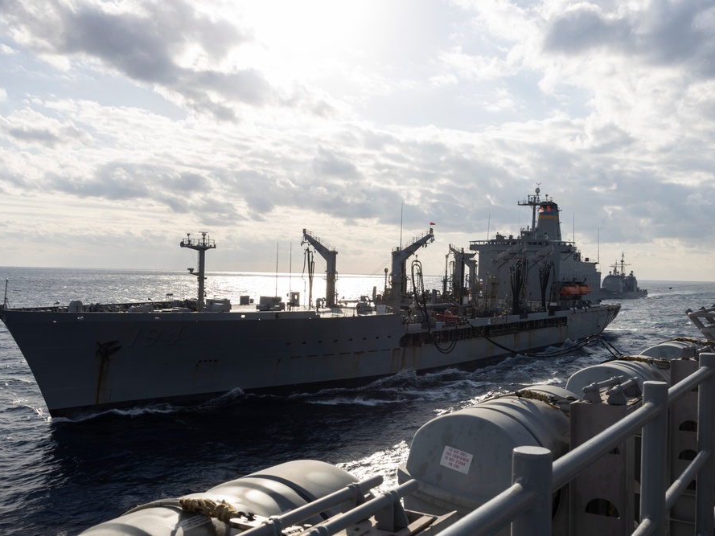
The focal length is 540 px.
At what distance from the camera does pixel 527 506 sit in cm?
162

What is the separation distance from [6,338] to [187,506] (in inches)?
2312

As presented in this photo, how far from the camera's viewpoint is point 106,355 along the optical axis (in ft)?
72.2

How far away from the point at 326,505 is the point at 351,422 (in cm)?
2056

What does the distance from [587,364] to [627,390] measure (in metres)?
35.0

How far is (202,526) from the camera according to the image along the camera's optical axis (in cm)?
361

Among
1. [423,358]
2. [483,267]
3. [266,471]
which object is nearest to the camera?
[266,471]

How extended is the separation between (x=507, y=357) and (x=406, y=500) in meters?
36.5

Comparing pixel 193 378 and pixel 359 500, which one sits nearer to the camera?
pixel 359 500

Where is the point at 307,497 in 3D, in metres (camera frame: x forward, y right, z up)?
(4.50, -0.41, -1.91)

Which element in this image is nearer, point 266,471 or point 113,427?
point 266,471

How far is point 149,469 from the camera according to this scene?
17.7 m

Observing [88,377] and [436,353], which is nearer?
[88,377]

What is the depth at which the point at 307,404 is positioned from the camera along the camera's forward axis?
83.5ft

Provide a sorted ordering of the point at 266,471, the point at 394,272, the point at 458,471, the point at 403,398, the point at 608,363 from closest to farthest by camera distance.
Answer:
the point at 266,471 → the point at 458,471 → the point at 608,363 → the point at 403,398 → the point at 394,272

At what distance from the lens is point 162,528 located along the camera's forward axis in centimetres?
363

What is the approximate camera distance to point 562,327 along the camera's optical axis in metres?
48.3

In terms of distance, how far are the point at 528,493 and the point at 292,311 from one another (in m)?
25.8

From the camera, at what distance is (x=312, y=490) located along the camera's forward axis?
4.61 meters

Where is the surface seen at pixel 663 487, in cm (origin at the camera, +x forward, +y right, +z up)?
(278, 155, -111)

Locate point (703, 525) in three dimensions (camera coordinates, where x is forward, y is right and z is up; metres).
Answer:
(4.21, 2.64, -1.97)

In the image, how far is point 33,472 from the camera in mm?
17739

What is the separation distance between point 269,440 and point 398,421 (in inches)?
230
